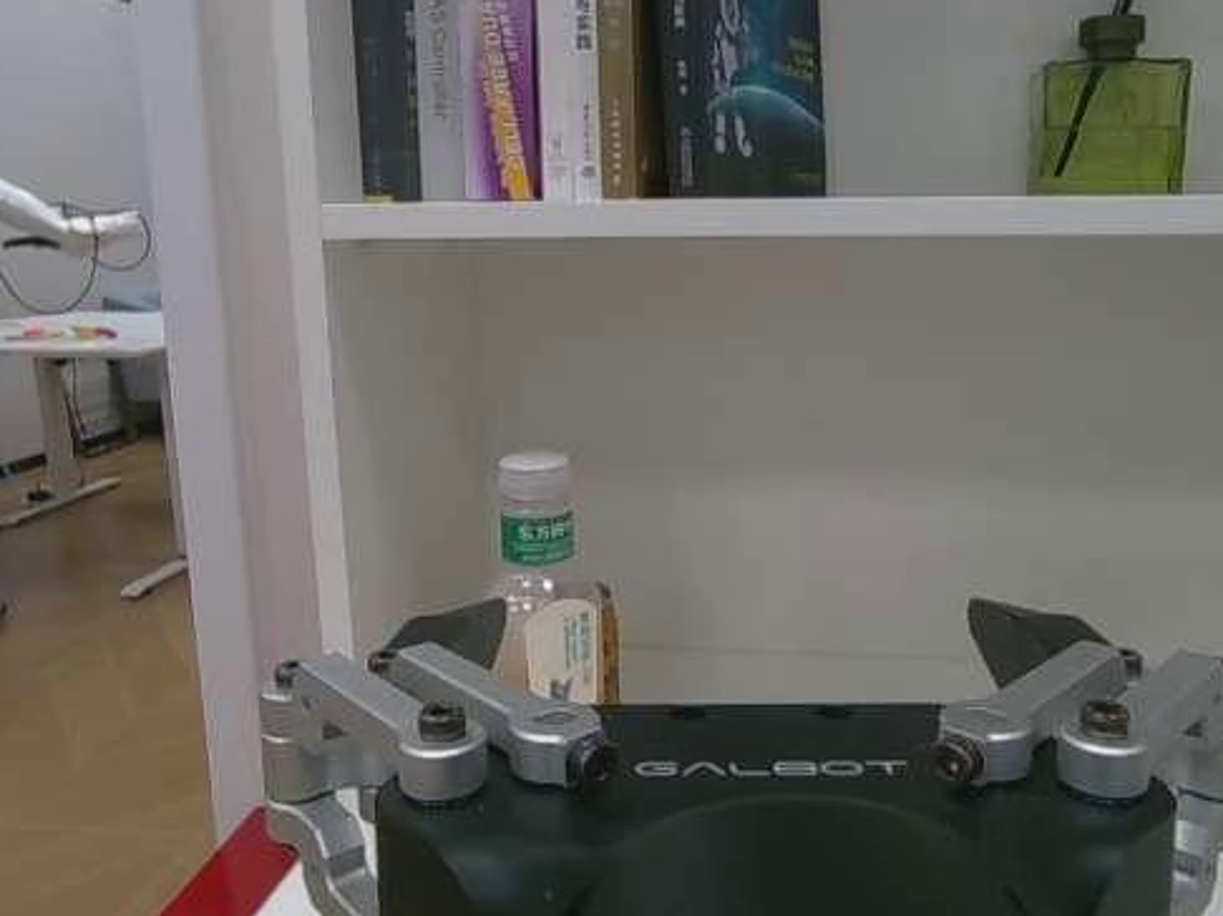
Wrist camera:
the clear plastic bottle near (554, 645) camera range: 547 mm
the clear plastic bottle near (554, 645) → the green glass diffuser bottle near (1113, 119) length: 481 mm
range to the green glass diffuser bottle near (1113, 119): 641 mm
